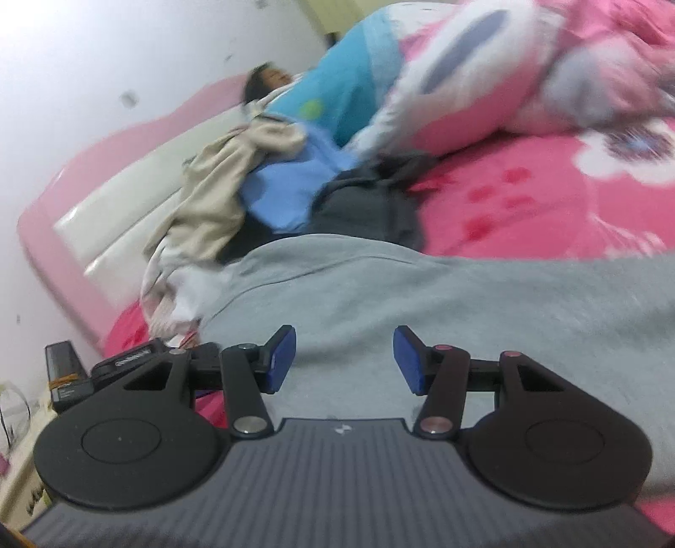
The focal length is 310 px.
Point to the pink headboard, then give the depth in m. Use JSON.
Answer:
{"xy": [84, 177], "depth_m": 0.826}

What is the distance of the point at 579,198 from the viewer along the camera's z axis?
11.54 inches

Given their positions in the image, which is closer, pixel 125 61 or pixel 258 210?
pixel 258 210

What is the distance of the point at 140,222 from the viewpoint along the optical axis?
3.041 feet

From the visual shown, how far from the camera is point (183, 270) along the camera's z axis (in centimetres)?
53.3

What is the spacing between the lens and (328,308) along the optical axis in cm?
31.1

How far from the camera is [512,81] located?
0.392 meters

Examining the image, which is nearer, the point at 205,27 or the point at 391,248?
the point at 391,248

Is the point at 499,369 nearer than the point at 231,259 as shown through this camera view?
Yes

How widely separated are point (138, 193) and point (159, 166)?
5.55 inches

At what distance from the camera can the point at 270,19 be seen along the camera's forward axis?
1.532 m

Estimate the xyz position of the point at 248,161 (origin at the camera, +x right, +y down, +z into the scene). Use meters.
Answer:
(-0.165, -0.183, 0.513)

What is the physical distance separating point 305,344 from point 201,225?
35.5cm

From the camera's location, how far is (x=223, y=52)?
130.4cm

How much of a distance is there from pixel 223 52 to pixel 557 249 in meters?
1.747

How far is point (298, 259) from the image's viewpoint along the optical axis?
0.391 metres

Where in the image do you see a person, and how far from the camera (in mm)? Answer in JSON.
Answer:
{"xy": [265, 79], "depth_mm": 1192}

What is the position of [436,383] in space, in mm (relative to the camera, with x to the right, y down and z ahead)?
(25, 31, 76)

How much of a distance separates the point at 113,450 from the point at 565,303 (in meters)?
0.264
